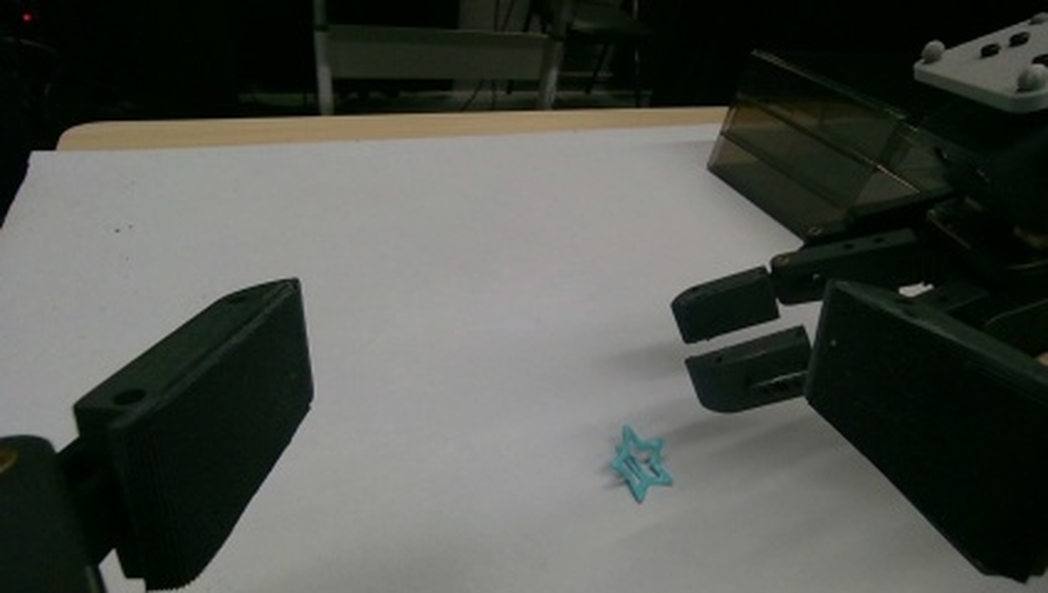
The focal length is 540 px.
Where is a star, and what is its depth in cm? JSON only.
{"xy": [641, 465], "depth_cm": 22.7}
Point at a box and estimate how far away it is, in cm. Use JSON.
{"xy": [816, 159], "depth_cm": 38.5}
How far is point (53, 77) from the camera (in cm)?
141.1
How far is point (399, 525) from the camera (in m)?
0.192
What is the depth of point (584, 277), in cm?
32.7
